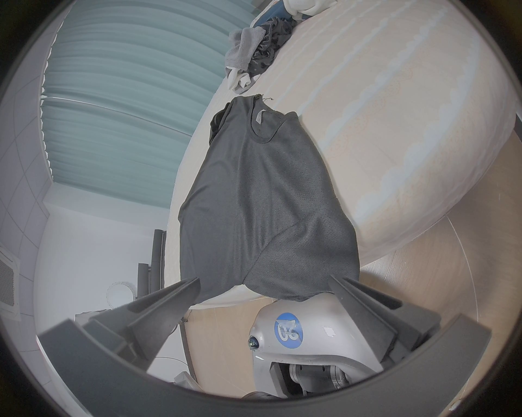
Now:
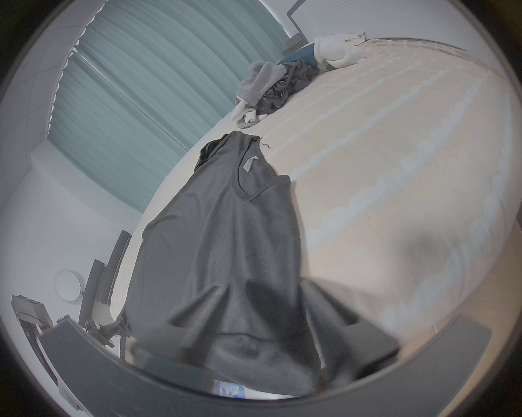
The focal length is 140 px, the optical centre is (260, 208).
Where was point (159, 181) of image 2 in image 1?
[174, 173]
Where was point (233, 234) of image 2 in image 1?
[264, 167]
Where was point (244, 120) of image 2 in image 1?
[240, 86]
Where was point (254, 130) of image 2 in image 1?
[253, 91]
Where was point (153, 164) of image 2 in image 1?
[163, 160]
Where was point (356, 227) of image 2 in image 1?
[350, 127]
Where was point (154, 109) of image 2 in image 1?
[145, 110]
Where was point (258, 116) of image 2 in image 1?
[252, 78]
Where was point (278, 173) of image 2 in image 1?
[285, 113]
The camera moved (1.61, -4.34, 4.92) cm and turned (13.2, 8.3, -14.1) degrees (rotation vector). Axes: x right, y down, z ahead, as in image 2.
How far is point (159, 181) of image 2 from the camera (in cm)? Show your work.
In image 1: (174, 173)
Lens distortion: too large to triangulate
Depth by eye ≈ 178.0 cm
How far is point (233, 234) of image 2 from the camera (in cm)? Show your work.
In image 1: (264, 167)
Lens distortion: small
Corrected for the turn = (264, 167) rotated by (-13.2, -8.3, 14.1) degrees = (250, 200)
Shift in y = 200 - 234 = -34 px
Pixels from centre = 200 - 208 = -8 px
Depth = (focal length × move down - pixels from centre × move ahead) / shift = (140 × (-4.34) - (-8) × 4.92) / (-34) = (-607.6 - (-39.36)) / (-34) = -568.24 / (-34) = 16.7 cm
